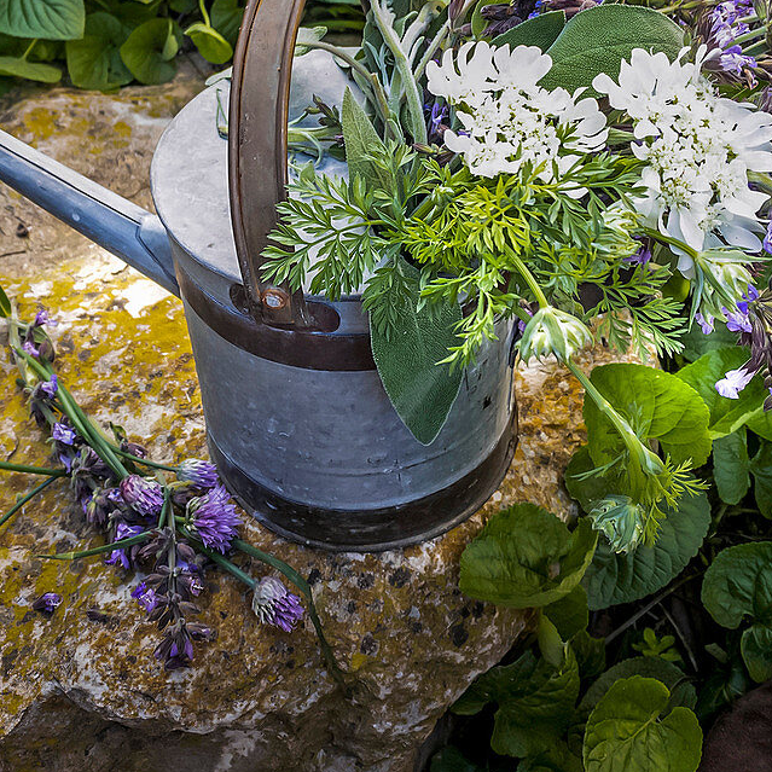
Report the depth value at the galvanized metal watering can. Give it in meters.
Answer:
0.509 m.
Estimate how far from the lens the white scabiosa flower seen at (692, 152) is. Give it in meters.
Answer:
0.405 m.
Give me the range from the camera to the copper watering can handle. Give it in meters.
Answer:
0.448 m.
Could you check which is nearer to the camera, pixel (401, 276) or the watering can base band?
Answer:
Pixel (401, 276).
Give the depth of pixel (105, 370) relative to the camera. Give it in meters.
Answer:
0.721 m.
